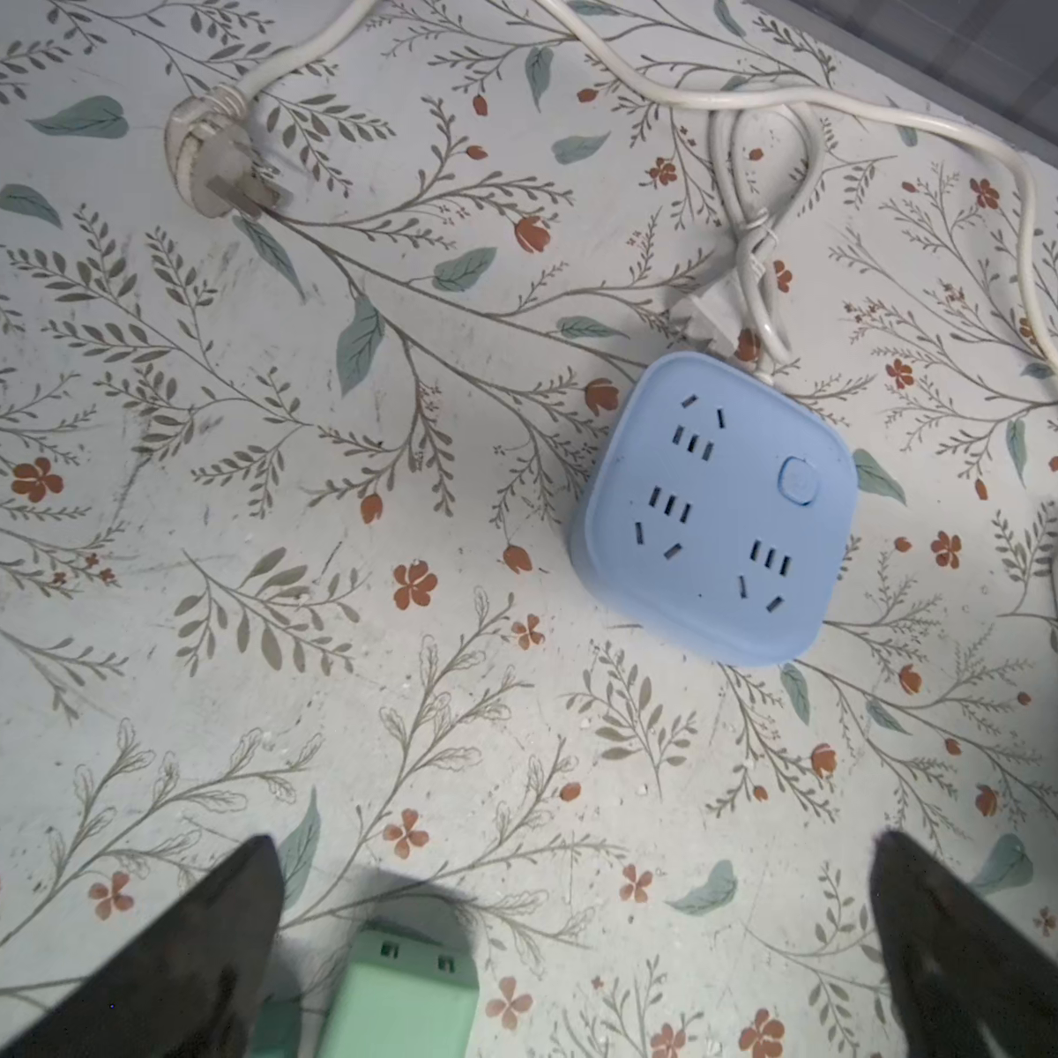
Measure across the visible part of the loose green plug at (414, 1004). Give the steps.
Actual size ≈ 4.0 cm
Edge pixels: (336, 988), (473, 1016)
Apparent size = √((473 − 336)² + (1016 − 988)²) = 140 px
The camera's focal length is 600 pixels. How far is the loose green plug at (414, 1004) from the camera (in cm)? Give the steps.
Distance from the camera = focal length × actual size / apparent size = 600 × 4.0 / 140 = 17.1 cm
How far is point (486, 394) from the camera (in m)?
0.241
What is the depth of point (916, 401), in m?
0.286
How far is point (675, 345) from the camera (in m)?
0.264
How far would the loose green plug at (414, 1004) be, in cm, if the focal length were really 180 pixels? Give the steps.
Distance from the camera = focal length × actual size / apparent size = 180 × 4.0 / 140 = 5.1 cm
